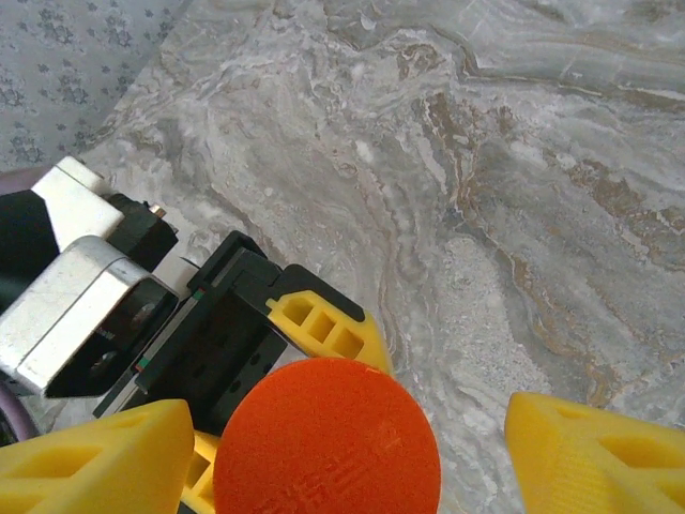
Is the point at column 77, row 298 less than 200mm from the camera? yes
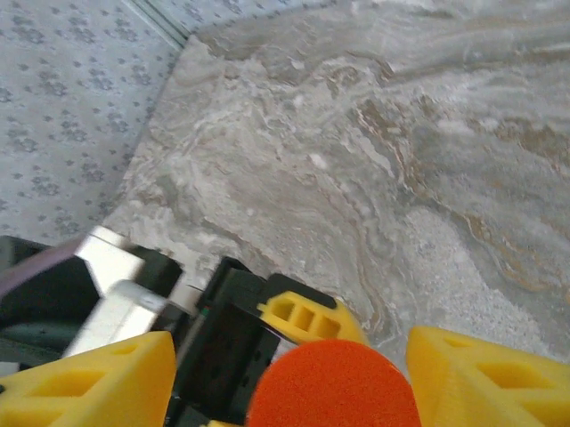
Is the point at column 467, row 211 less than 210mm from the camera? no
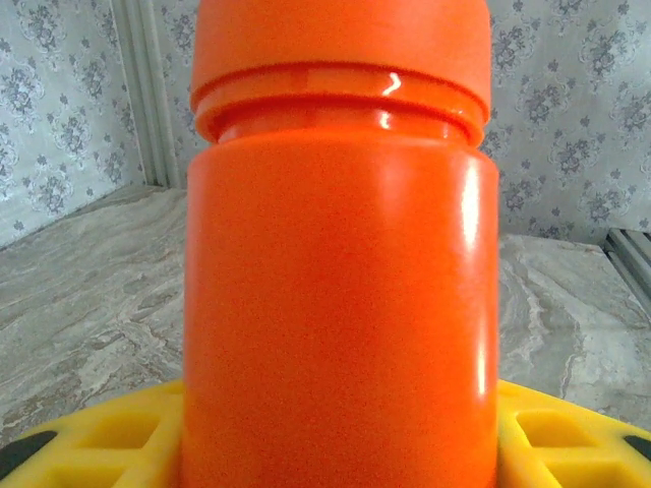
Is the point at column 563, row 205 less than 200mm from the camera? no
